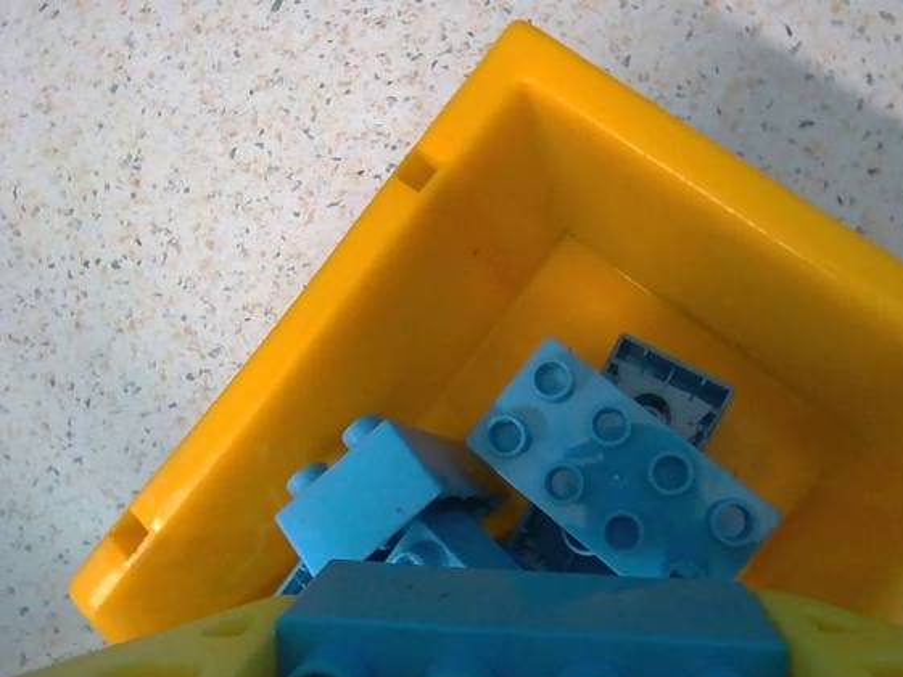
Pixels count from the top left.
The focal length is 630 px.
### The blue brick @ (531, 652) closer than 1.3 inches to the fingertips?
yes

